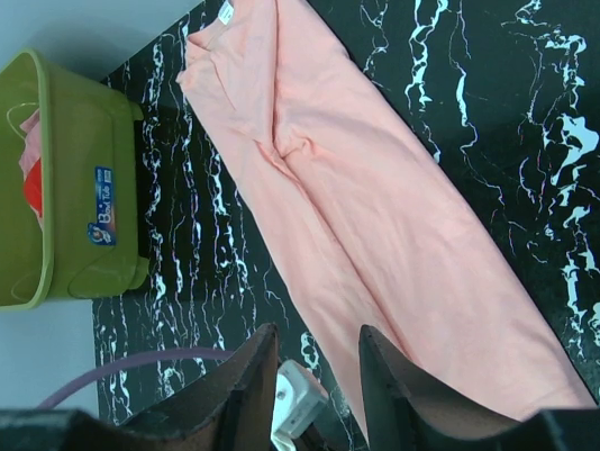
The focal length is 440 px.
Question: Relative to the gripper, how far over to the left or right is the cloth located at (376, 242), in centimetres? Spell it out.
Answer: Six centimetres right.

